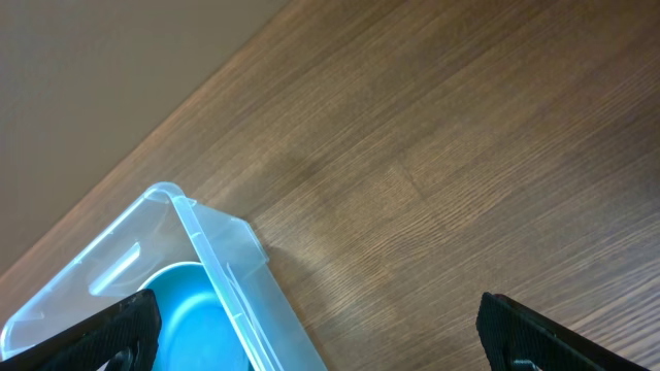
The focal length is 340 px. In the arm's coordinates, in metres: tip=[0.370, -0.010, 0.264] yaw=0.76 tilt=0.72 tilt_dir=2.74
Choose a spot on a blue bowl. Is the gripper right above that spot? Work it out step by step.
Blue bowl: at (198, 339)
Spot straight below the gripper: (417, 273)
Gap right in the picture ≈ -0.244 m
Gap up in the picture ≈ -0.077 m
Picture right, in the arm's axes = (cos(yaw), sin(yaw)) = (cos(0.76), sin(0.76)) = (0.725, 0.689)
Picture up, in the arm's axes = (-sin(yaw), cos(yaw)) = (-0.689, 0.725)
Move = gap right × picture right + gap up × picture up = -0.244 × (0.725, 0.689) + (-0.077) × (-0.689, 0.725) = (-0.124, -0.224) m
Target = tip + move = (0.370, -0.010) + (-0.124, -0.224) = (0.246, -0.234) m
Distance to move = √((-0.124)² + (-0.224)²) = 0.256 m
Lined up (within 0.02 m)? 0.256 ≥ 0.02, so no
